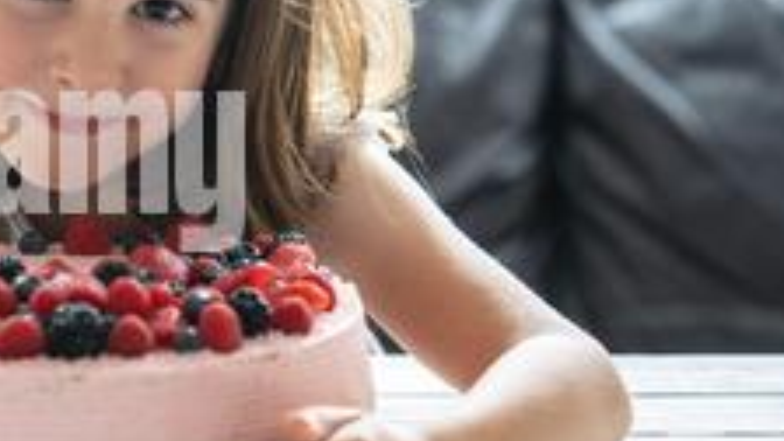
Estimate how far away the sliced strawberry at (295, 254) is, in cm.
155.7
